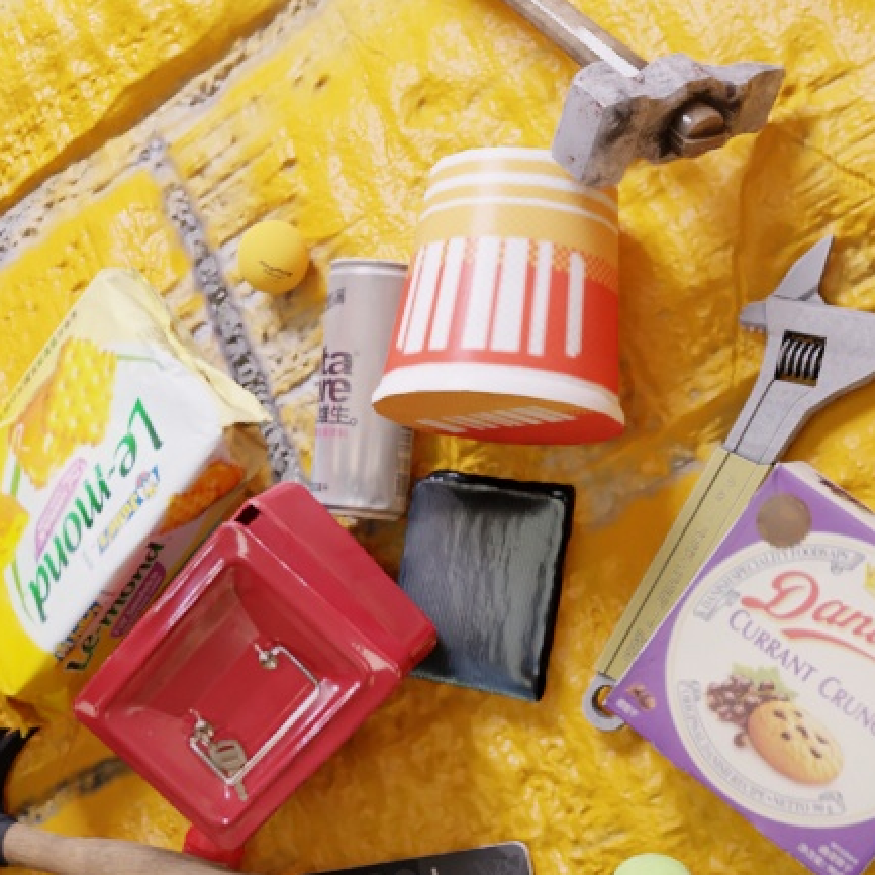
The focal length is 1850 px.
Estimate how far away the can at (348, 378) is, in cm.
99.5
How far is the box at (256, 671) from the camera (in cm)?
98.5
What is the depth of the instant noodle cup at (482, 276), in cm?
92.1
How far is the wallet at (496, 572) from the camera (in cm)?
97.8
